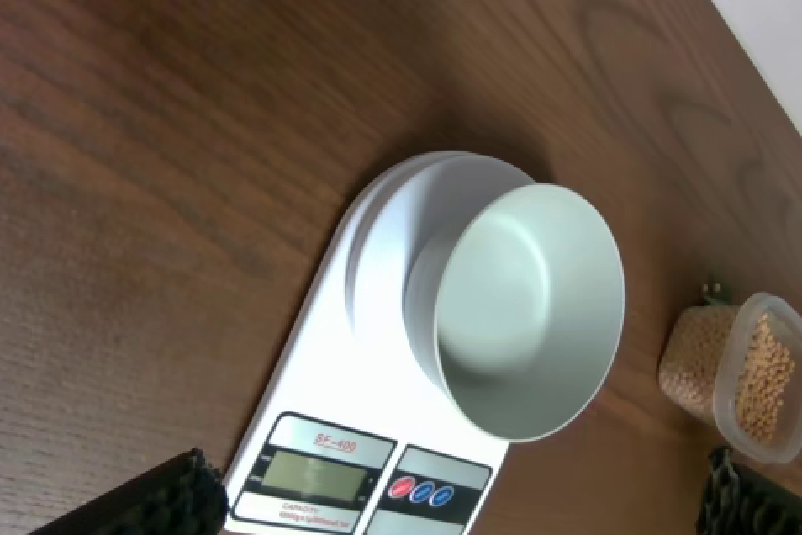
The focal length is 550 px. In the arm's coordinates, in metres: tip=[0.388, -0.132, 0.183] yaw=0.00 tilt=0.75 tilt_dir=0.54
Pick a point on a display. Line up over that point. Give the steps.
Display: at (306, 475)
Where the gripper would land: (200, 337)
Gap right in the image: about 0.042 m
Gap up in the image: about -0.069 m
Image right, in the arm's axes = (cos(yaw), sin(yaw)) = (cos(0.00), sin(0.00)) = (1.000, 0.000)
Image up, in the arm's axes = (-sin(yaw), cos(yaw)) = (0.000, 1.000)
Move = gap right * image right + gap up * image up = 0.042 * (1.000, 0.000) + (-0.069) * (0.000, 1.000) = (0.042, -0.069) m
Target = tip + move = (0.388, -0.132) + (0.042, -0.069) = (0.430, -0.201) m
Length of the move = sqrt(0.042^2 + (-0.069)^2) = 0.081 m
Lined up already (within 0.02 m)? 0.081 >= 0.02, so no
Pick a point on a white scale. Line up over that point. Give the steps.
White scale: at (367, 465)
Where the gripper would land: (200, 337)
Gap right in the image: about 0.073 m
Gap up in the image: about -0.071 m
Image right, in the arm's axes = (cos(yaw), sin(yaw)) = (cos(0.00), sin(0.00)) = (1.000, 0.000)
Image up, in the arm's axes = (-sin(yaw), cos(yaw)) = (0.000, 1.000)
Move = gap right * image right + gap up * image up = 0.073 * (1.000, 0.000) + (-0.071) * (0.000, 1.000) = (0.073, -0.071) m
Target = tip + move = (0.388, -0.132) + (0.073, -0.071) = (0.461, -0.203) m
Length of the move = sqrt(0.073^2 + (-0.071)^2) = 0.102 m
Lined up already (within 0.02 m)? 0.102 >= 0.02, so no
